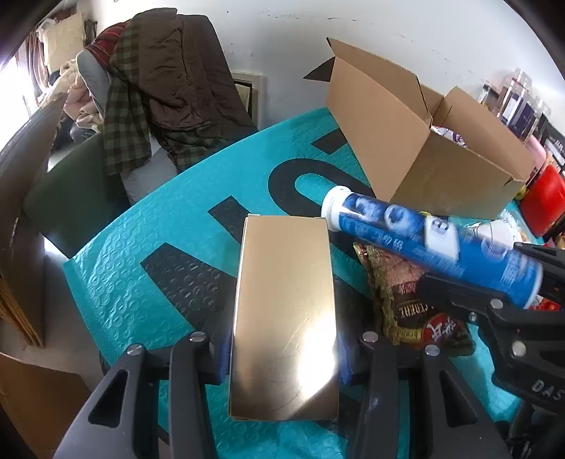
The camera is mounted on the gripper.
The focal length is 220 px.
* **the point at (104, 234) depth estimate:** 12 centimeters
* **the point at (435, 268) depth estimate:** 9 centimeters
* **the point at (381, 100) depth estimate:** 15 centimeters
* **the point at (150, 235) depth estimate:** 13 centimeters
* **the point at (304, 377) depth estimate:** 7 centimeters
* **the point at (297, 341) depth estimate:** 8 centimeters
